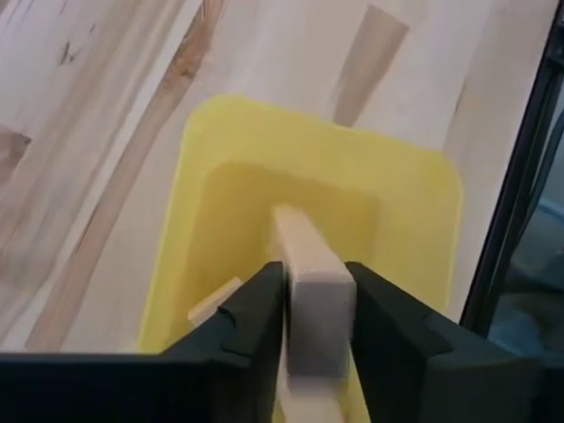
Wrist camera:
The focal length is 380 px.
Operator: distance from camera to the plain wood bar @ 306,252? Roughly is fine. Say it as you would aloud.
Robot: Eleven centimetres.
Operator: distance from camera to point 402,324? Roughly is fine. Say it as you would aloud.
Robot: Seven centimetres.
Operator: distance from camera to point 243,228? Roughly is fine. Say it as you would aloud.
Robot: Twenty-one centimetres.
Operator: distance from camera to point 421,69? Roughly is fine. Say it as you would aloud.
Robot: Twenty-five centimetres.
